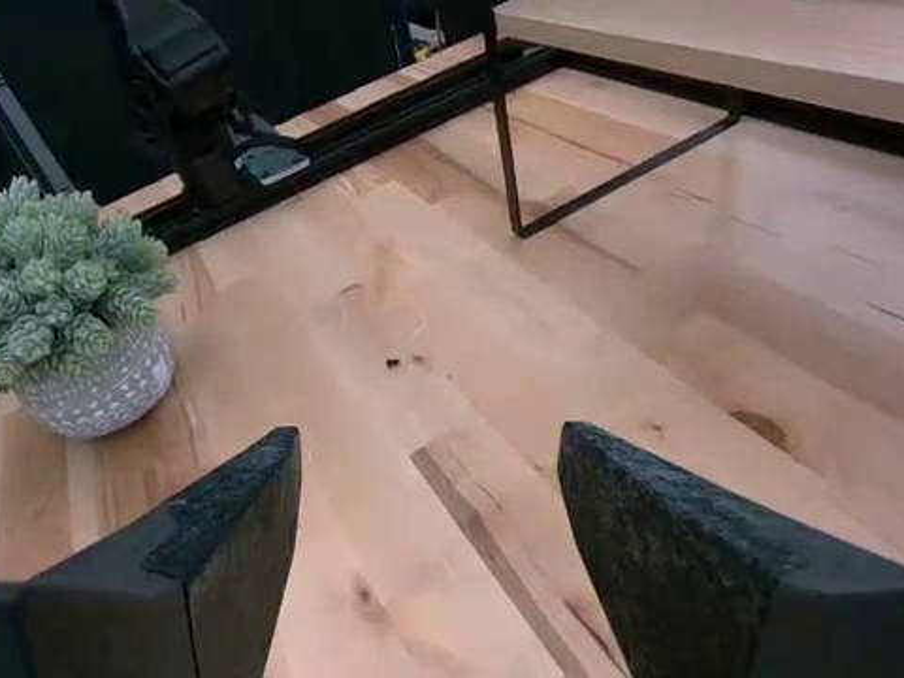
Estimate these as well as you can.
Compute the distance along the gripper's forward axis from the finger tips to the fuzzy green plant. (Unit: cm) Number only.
20.7
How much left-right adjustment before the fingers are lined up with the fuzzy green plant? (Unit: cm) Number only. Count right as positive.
-19.2
